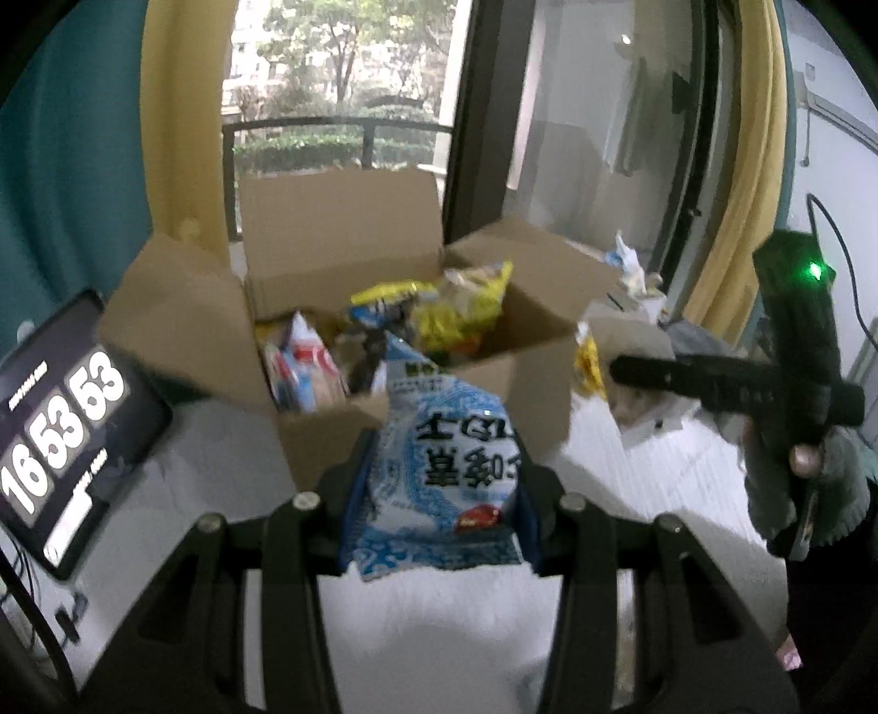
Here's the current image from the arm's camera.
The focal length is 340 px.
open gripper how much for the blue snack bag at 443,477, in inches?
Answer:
~1.8 in
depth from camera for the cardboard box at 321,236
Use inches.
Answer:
~14.4 in
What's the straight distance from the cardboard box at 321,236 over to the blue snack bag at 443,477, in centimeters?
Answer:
~35.2 cm
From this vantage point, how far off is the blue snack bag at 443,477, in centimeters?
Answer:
~9.4 cm
